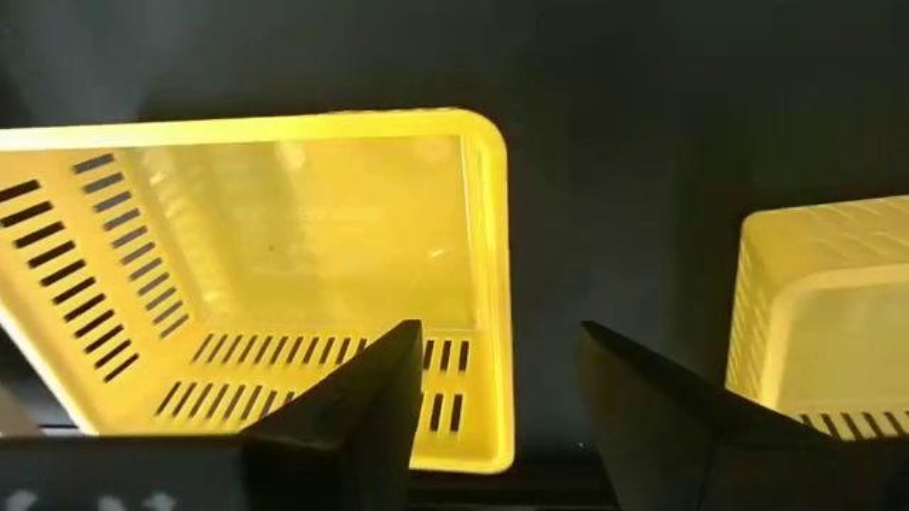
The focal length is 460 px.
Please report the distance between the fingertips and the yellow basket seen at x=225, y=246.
13.7cm
